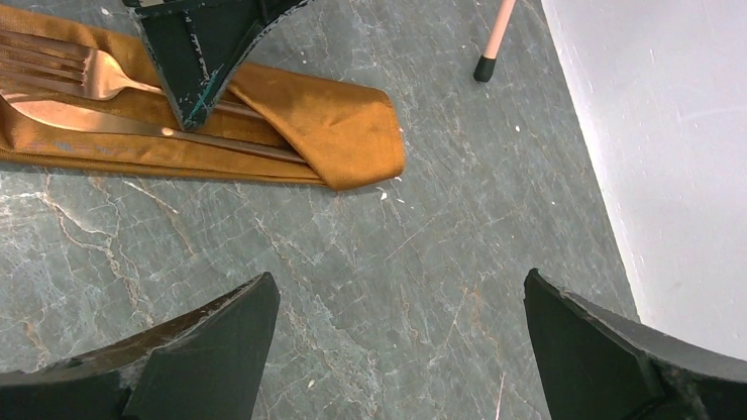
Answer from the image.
(1) How far off are the gripper fingertips from the slim coppery knife located at <60, 115>? A rough figure will do. Answer in a sentence.
Solution: The gap is 21 centimeters.
(2) Is the gripper going to be short of the fork located at <96, 76> even after moving 6.3 centimeters in the direction it points? True or false?
Solution: true
(3) Would you say the fork located at <96, 76> is left or right of the gripper? Tell me briefly.
Solution: Left, judging by the image.
